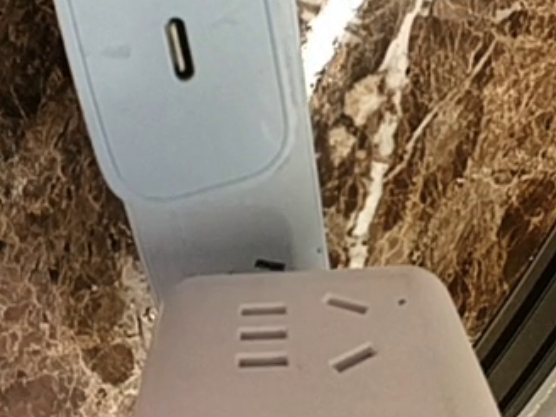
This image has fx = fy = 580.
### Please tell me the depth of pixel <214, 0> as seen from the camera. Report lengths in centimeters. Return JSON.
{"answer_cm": 6.8}

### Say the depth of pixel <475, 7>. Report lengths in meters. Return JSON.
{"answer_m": 0.154}

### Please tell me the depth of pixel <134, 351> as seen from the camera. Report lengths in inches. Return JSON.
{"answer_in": 6.8}

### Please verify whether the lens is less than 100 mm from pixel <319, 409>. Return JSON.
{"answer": true}

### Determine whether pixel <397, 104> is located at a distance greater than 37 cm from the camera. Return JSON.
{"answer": false}

